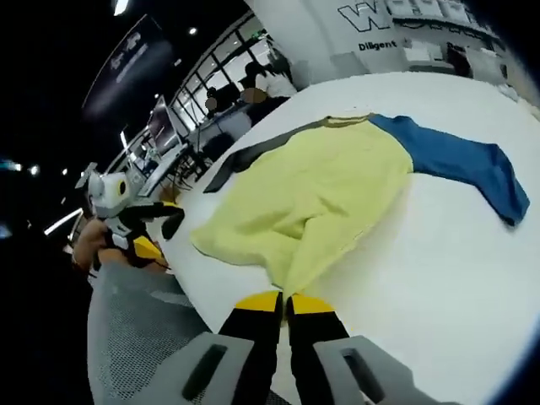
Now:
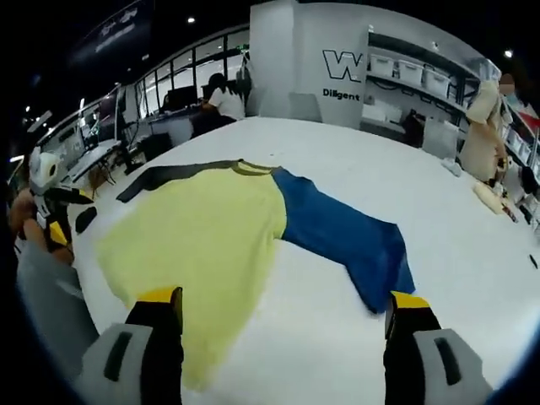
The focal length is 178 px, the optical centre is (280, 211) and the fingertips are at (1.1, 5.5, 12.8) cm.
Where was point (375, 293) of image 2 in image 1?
[505, 206]
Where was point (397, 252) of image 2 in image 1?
[507, 168]
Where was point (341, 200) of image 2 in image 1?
[441, 130]
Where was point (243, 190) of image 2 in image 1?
[346, 139]
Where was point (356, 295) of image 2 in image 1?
[492, 209]
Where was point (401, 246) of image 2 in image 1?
[507, 163]
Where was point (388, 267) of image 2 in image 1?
[507, 180]
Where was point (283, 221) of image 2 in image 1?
[406, 156]
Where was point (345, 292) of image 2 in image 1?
[483, 208]
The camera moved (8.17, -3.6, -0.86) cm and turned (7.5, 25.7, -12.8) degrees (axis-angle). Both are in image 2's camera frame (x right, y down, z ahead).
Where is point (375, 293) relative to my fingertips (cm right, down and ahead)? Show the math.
In image 1: (505, 206)
Lens distortion: too large to triangulate
Estimated depth ~ 18.5 cm
Right of the camera ~ 12.0 cm
Down from the camera ~ 10.3 cm
Offset = (right, down, depth) - fingertips = (12.0, 10.3, 18.5) - (1.1, 5.5, 12.8) = (10.9, 4.8, 5.7) cm
Between the fingers? no
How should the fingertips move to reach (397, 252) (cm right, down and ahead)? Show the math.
In image 1: (507, 168)
Lens distortion: too large to triangulate
Estimated depth ~ 21.5 cm
Right of the camera ~ 17.2 cm
Down from the camera ~ 6.0 cm
Offset = (right, down, depth) - fingertips = (17.2, 6.0, 21.5) - (1.1, 5.5, 12.8) = (16.1, 0.5, 8.7) cm
Between the fingers? no
